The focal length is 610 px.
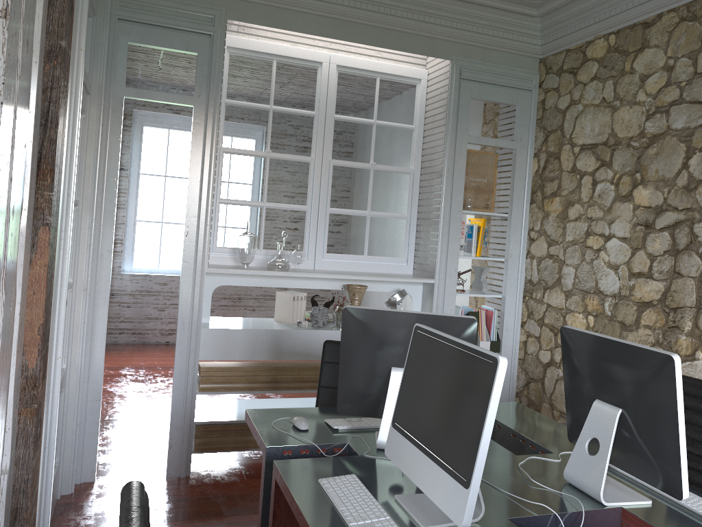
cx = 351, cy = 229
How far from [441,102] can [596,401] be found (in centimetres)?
259

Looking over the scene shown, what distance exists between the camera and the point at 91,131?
3.17 meters

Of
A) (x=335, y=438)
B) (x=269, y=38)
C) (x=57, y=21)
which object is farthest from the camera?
(x=269, y=38)

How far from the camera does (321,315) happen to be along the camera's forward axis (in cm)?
388

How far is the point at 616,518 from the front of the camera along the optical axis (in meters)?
1.80

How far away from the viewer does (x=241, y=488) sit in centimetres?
340

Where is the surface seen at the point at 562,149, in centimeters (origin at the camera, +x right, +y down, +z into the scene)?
(137, -52, 394)

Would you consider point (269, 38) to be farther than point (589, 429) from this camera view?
Yes

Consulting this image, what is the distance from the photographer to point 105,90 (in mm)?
3306

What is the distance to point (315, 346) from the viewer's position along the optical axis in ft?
12.3

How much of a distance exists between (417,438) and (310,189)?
254cm

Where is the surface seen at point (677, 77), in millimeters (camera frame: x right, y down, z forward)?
(1688, -786, 3137)

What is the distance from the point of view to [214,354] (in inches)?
140

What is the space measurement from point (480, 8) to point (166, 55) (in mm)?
1986

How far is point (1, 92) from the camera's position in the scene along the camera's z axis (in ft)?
4.16

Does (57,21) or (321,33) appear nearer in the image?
(57,21)

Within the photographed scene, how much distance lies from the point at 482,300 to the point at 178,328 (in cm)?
237

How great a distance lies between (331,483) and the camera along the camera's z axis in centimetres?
179

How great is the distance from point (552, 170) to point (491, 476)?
8.36ft

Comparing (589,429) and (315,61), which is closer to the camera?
(589,429)

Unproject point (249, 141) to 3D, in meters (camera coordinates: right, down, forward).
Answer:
(-0.66, -0.57, 3.95)

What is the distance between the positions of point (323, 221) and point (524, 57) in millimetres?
1797

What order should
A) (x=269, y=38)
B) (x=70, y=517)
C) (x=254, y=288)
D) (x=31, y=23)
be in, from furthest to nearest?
(x=254, y=288)
(x=269, y=38)
(x=70, y=517)
(x=31, y=23)
